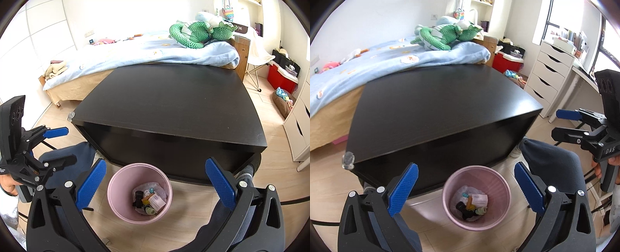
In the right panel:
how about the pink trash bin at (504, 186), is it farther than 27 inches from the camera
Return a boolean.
false
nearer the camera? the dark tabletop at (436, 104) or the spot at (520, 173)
the spot at (520, 173)
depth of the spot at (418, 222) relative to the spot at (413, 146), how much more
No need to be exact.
7 inches
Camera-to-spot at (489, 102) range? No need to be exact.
12 inches
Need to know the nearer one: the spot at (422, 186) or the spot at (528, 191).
the spot at (528, 191)
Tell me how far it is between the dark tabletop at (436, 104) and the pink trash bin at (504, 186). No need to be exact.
13 inches
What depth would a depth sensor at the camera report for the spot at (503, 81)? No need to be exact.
17 inches
